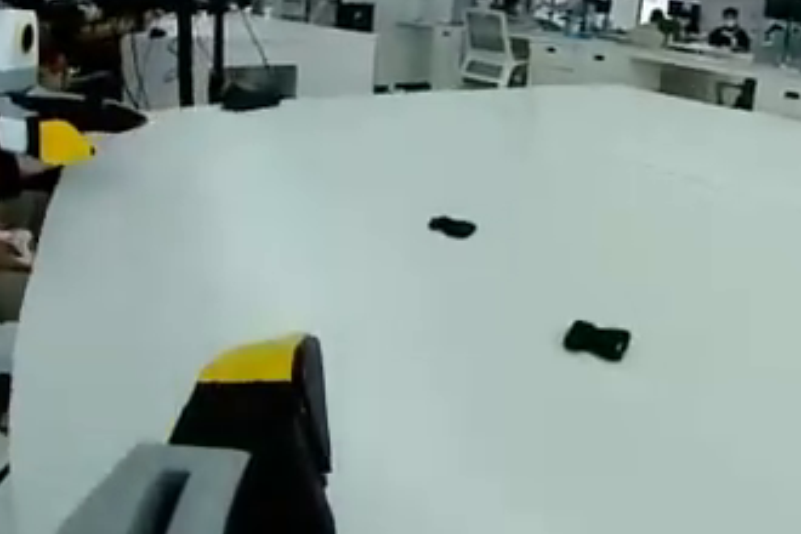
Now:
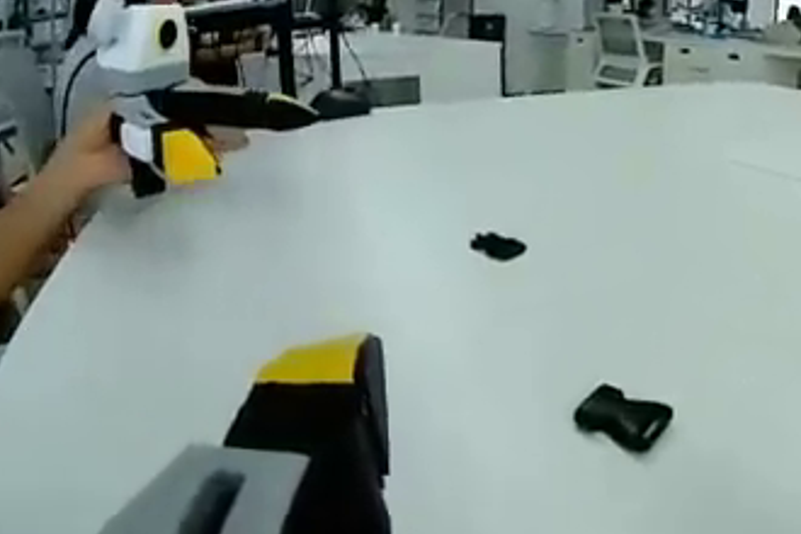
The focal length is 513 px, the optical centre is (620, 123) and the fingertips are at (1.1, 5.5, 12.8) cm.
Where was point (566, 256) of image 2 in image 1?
[512, 235]
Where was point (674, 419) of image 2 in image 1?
[634, 375]
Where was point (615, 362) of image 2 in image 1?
[575, 311]
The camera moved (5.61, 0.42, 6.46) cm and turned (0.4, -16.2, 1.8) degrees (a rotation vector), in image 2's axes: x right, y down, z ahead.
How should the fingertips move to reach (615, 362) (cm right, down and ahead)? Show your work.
Same point in image 1: (575, 311)
Lens distortion: large, but it mostly cancels out here
Without the rotation = (575, 311) rotated by (-0.4, 16.2, -1.8) degrees = (728, 317)
Shift in x = 728 - 615 = 113 px
Pixels from centre = 728 - 620 = 108 px
Depth = (focal length * move right - pixels from centre * move ahead) / shift = (513 * 5.61 - 108 * 6.46) / 113 = (2877.93 - 697.68) / 113 = 2180.25 / 113 = 19.3 cm
Right of the camera ~ -0.2 cm
Down from the camera ~ 9.8 cm
From the fingertips = (right, down, depth) - fingertips = (-0.2, 9.8, 19.3) - (1.1, 5.5, 12.8) = (-1.3, 4.3, 6.5) cm
If I closed now, would that point be between the fingertips? no
